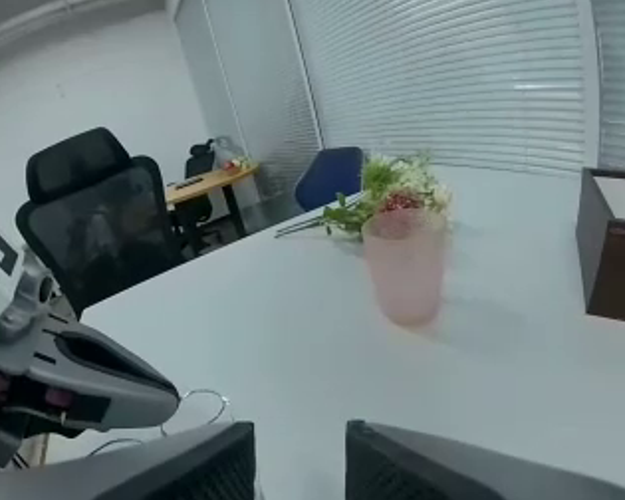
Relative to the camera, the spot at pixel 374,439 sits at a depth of 0.087 metres.
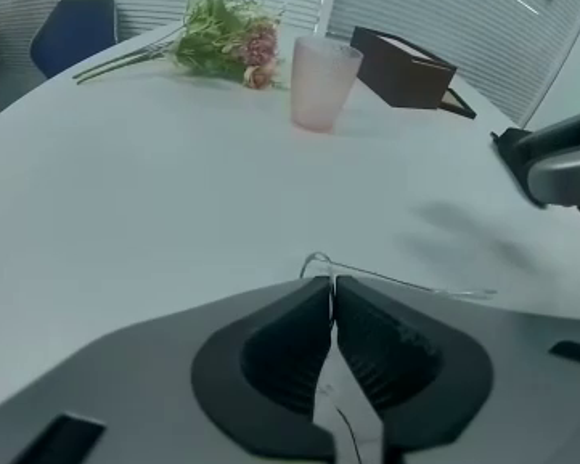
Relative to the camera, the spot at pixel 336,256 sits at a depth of 0.180 metres.
